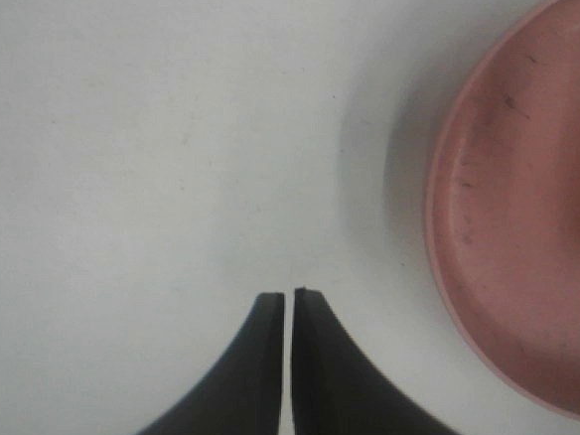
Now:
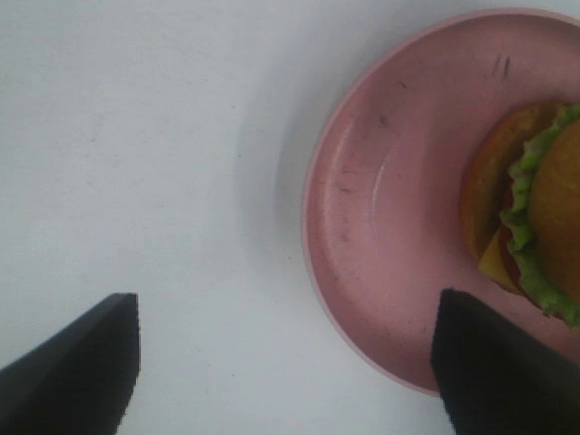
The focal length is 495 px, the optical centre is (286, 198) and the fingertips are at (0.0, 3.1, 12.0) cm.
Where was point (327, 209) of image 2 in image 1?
[450, 209]
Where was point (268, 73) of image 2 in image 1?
[372, 56]
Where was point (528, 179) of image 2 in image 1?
out of view
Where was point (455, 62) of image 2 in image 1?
out of view
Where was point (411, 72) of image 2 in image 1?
[541, 43]
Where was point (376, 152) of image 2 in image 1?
[502, 139]
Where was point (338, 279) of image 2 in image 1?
[462, 288]
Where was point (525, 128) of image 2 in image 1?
out of view
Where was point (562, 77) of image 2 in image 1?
out of view
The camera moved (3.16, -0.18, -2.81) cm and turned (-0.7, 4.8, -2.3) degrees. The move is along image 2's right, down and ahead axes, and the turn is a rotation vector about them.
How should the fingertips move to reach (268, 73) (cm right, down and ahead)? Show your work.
In image 1: (372, 56)
Lens distortion: small
With the camera's turn undone = (372, 56) rotated by (0.7, -4.8, 2.3) degrees = (336, 54)
Shift in x = 336 - 268 = 68 px
Pixels from centre = 336 - 286 = 50 px
Depth = (focal length · move right - pixels from centre · move ahead) / shift = (495 · 3.16 - 50 · (-2.81)) / 68 = (1564.2 - (-140.5)) / 68 = 1704.7 / 68 = 25.1 cm
Right of the camera = (x - centre x) · depth / focal length = (268 - 286) · 25.1 / 495 = -0.9 cm
Down from the camera = (y - centre y) · depth / focal length = (73 - 198) · 25.1 / 495 = -6.3 cm
From the fingertips = (right, down, depth) - fingertips = (-0.9, -6.3, 25.1) - (0.0, 3.1, 12.0) = (-0.9, -9.4, 13.1) cm
Between the fingers? no
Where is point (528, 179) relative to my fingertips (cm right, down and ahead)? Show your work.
In image 1: out of view, so can't triangulate
Estimated depth ≈ 23.4 cm
Right of the camera = (x - centre x) · depth / focal length = (528 - 286) · 23.4 / 495 = 11.4 cm
Down from the camera = (y - centre y) · depth / focal length = (179 - 198) · 23.4 / 495 = -0.9 cm
From the fingertips = (right, down, depth) - fingertips = (11.4, -0.9, 23.4) - (0.0, 3.1, 12.0) = (11.4, -4.0, 11.4) cm
Between the fingers? no
